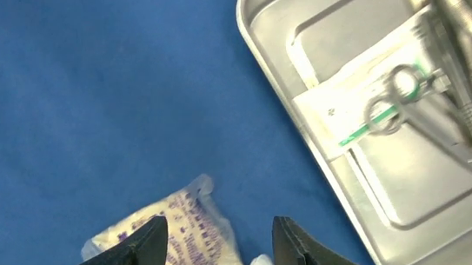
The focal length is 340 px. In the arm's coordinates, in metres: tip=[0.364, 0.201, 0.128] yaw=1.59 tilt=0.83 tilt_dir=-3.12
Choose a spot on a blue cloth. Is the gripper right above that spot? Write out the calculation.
Blue cloth: pixel (109, 87)
Where the gripper would land: (223, 198)
Offset right in the image: about -0.082 m
Offset up in the image: about 0.081 m
Image right, in the arm's axes = (cos(yaw), sin(yaw)) = (cos(1.59), sin(1.59)) = (-0.019, 1.000)
Image up, in the arm's axes = (-sin(yaw), cos(yaw)) = (-1.000, -0.019)
Move = offset right * image right + offset up * image up = -0.082 * (-0.019, 1.000) + 0.081 * (-1.000, -0.019) = (-0.079, -0.084) m
New position = tip + move = (0.364, 0.201) + (-0.079, -0.084) = (0.285, 0.117) m
Length of the move = sqrt((-0.079)^2 + (-0.084)^2) = 0.115 m
Lined up (within 0.02 m)? 0.115 >= 0.02, so no
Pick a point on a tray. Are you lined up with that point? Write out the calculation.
Tray: pixel (431, 222)
Where the gripper would land: (223, 198)
Offset right in the image: about 0.159 m
Offset up in the image: about -0.020 m
Image right, in the arm's axes = (cos(yaw), sin(yaw)) = (cos(1.59), sin(1.59)) = (-0.019, 1.000)
Image up, in the arm's axes = (-sin(yaw), cos(yaw)) = (-1.000, -0.019)
Move = offset right * image right + offset up * image up = 0.159 * (-0.019, 1.000) + (-0.020) * (-1.000, -0.019) = (0.017, 0.159) m
New position = tip + move = (0.364, 0.201) + (0.017, 0.159) = (0.381, 0.360) m
Length of the move = sqrt(0.017^2 + 0.159^2) = 0.160 m
Lined up (within 0.02 m)? 0.160 >= 0.02, so no
